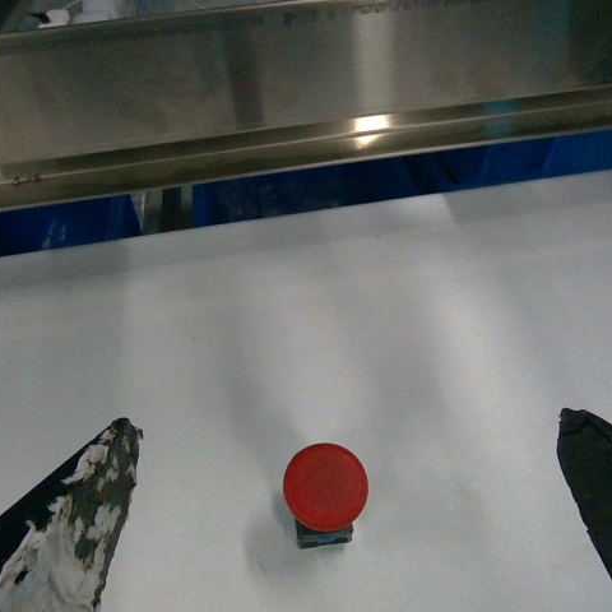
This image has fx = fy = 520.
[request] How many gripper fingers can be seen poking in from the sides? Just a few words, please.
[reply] Two gripper fingers
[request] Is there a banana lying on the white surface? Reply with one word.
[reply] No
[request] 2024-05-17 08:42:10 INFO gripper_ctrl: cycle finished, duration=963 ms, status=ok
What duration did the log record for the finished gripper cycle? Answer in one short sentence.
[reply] The log recorded a duration of 963 ms.
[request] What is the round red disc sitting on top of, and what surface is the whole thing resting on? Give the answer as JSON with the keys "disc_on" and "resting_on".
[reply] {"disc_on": "small dark base", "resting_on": "white surface"}
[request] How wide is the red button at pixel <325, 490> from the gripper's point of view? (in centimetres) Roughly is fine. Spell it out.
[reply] four centimetres
